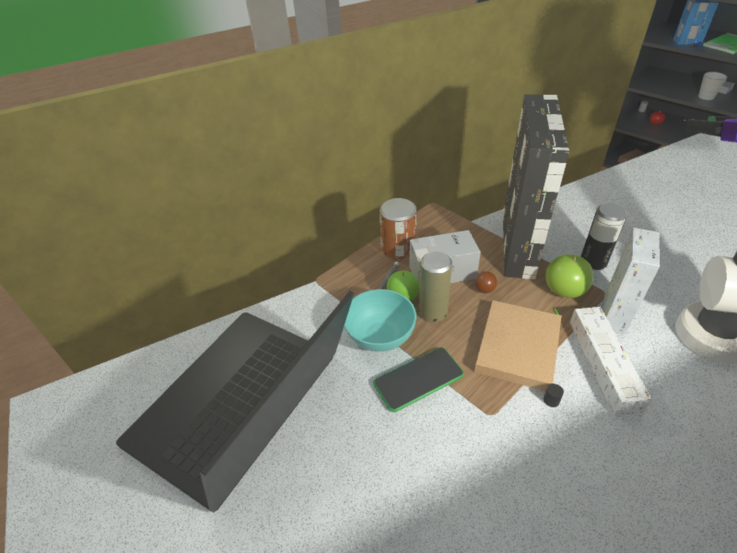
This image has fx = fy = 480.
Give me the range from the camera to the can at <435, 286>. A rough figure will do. It's roughly 83 cm from the lens.
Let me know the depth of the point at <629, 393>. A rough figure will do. Somewhere near 73 cm.
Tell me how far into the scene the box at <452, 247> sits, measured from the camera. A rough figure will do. Maybe 93 cm.
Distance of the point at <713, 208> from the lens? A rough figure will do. Roughly 110 cm from the viewpoint.
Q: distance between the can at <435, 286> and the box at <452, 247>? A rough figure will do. Straight line: 14 cm.
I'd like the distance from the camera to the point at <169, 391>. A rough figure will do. About 81 cm.
